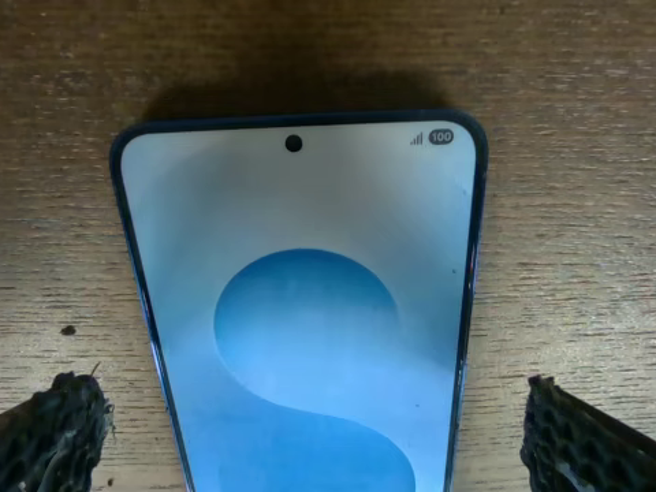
Determine whether the spot at pixel x=64, y=264 is positioned at a distance of less than 0.06 metres from the camera. No.
Depth of the spot at pixel x=185, y=268 from the viewer? I need it in m. A rough figure will do. Leave out the unit. 0.10
What's the distance between the spot at pixel x=272, y=134 and the spot at pixel x=539, y=23? I need it in m. A rough figure will do. Leave out the unit. 0.06
Is the spot at pixel x=539, y=23 more distant from the camera than 0.2 metres? No.
The spot at pixel x=272, y=134: less than 0.04 metres from camera? No.
Estimate the distance that separates the spot at pixel x=2, y=152 and the spot at pixel x=64, y=264. I need it in m. A rough figure will do. Leave out the unit. 0.03
The spot at pixel x=185, y=268 and the spot at pixel x=551, y=97: distance? I need it in m. A rough figure will do. Leave out the unit. 0.09
The spot at pixel x=551, y=97 is how far from the camera? I need it in m. A rough figure will do. Leave out the unit. 0.09
